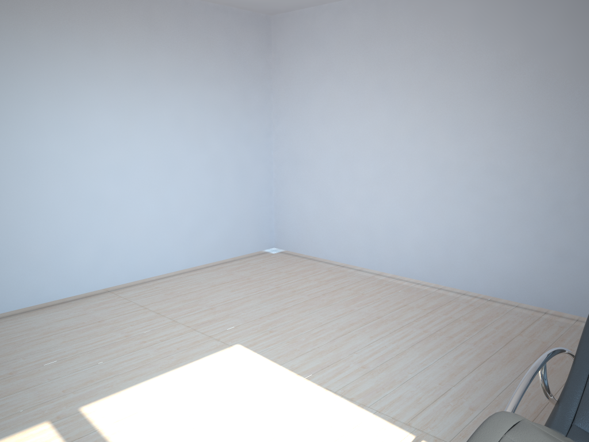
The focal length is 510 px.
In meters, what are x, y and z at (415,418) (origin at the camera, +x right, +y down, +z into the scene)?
(0.68, 1.10, 2.86)

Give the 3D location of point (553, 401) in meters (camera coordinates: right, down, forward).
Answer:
(1.15, 0.80, 2.26)

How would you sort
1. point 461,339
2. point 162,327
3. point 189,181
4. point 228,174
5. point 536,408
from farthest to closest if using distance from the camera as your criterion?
point 228,174, point 189,181, point 162,327, point 461,339, point 536,408

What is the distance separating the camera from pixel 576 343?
3837 millimetres

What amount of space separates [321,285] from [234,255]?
142 cm

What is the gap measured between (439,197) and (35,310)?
3.90 meters

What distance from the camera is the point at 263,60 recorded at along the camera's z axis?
620 cm

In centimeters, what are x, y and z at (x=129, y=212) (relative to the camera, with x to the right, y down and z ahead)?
(-167, -9, 514)

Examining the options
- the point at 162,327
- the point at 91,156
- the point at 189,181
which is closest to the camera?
the point at 162,327

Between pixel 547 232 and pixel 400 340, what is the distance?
5.38 feet

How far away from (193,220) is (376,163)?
2.12 metres

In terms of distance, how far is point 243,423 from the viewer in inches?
111

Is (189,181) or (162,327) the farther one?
(189,181)

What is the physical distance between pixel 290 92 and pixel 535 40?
9.24ft

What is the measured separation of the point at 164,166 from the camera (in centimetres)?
537

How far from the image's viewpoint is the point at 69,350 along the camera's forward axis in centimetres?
374

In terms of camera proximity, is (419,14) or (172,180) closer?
(419,14)

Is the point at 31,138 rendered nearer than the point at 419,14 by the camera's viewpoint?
Yes

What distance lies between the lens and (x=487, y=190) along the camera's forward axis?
466 centimetres

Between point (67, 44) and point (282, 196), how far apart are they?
9.82 ft

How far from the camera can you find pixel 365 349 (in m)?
3.75

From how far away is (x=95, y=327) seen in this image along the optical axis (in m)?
4.17

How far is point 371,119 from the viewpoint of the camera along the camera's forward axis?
5416mm
